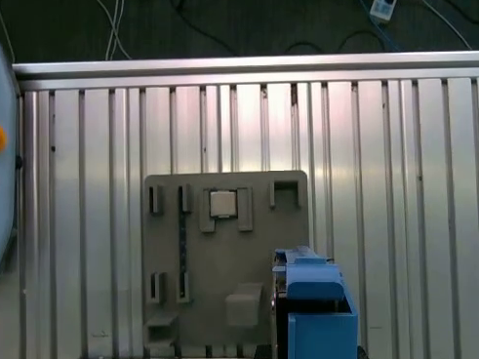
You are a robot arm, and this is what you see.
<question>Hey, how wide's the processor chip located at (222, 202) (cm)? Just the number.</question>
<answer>3.3</answer>
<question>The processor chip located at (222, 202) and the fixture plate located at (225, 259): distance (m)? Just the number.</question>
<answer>0.072</answer>
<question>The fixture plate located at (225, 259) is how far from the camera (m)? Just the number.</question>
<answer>0.490</answer>
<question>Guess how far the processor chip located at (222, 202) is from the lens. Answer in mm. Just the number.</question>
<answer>484</answer>
